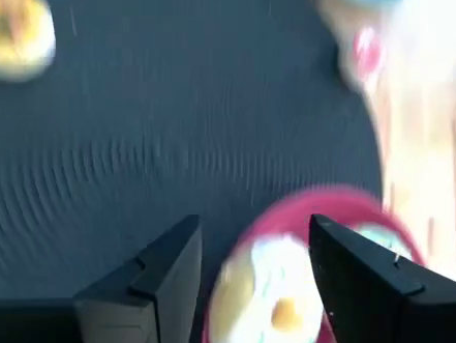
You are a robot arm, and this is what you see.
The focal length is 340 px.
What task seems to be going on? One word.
Grasping
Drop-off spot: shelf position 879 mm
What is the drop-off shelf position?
The drop-off shelf position is 879 mm.
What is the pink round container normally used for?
It is normally used for holding things.
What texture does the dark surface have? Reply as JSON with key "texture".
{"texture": "ribbed"}
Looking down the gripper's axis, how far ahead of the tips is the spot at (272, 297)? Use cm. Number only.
4.3
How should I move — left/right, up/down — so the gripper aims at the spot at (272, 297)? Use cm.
1.2 to the right, 6.6 down
